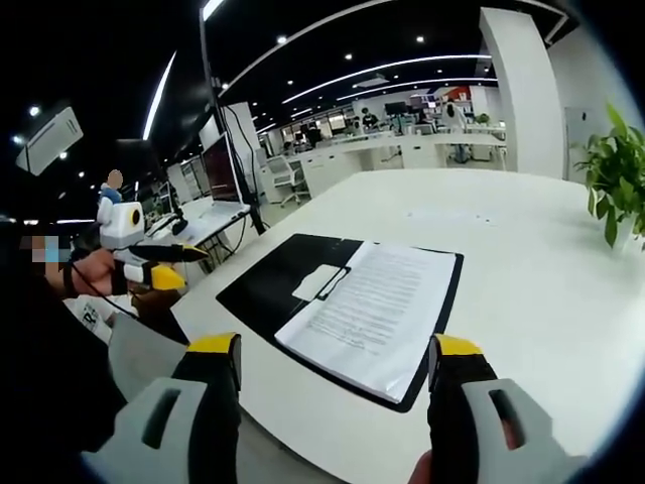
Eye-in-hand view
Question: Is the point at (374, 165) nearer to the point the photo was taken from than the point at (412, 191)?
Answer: no

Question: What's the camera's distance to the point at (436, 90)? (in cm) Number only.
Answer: 464.1

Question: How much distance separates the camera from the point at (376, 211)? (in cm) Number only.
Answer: 66.3

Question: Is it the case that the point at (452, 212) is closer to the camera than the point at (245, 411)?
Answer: no

